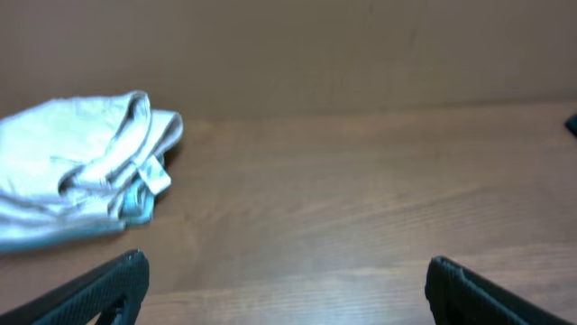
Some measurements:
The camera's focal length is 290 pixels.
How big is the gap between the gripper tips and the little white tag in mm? About 407mm
